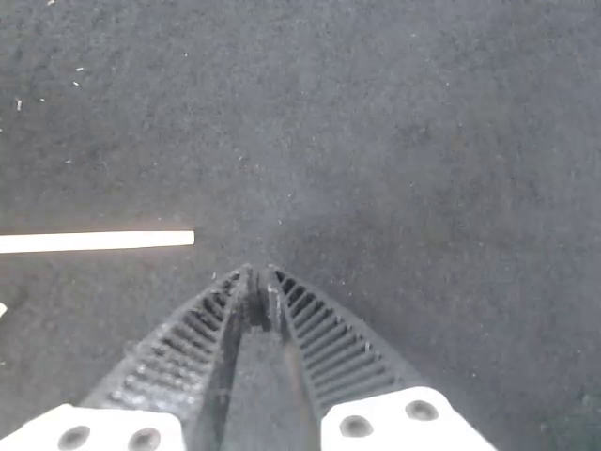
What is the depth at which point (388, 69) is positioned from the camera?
0.515 feet

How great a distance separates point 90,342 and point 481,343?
13.3 centimetres

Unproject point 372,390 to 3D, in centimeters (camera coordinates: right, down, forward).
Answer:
(1.5, 3.4, 8.4)

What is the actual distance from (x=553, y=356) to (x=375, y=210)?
0.253 ft

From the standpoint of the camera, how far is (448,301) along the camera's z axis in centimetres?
14.7

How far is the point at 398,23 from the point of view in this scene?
159mm

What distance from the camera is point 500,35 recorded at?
0.158 meters

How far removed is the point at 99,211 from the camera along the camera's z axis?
0.152m

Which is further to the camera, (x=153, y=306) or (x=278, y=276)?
(x=153, y=306)

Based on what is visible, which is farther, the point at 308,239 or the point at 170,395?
the point at 308,239

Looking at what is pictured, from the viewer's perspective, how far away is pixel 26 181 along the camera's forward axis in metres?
0.154

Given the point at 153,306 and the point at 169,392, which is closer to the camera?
the point at 169,392

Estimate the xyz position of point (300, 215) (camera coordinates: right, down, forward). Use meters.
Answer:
(0.002, -0.001, 0.151)

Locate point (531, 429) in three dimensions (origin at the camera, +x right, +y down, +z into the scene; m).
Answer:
(0.079, 0.070, 0.142)

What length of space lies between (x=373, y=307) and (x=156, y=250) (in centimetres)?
7.8

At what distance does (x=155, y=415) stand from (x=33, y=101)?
0.134m

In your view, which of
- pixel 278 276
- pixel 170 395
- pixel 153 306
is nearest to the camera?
pixel 170 395

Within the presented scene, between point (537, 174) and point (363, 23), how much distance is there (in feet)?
0.273

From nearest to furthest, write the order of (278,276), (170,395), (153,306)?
(170,395), (278,276), (153,306)

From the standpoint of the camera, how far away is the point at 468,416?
0.143 meters

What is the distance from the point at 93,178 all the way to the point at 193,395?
102 millimetres

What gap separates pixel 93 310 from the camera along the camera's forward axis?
148 millimetres

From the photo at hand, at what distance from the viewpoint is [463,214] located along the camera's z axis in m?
0.150
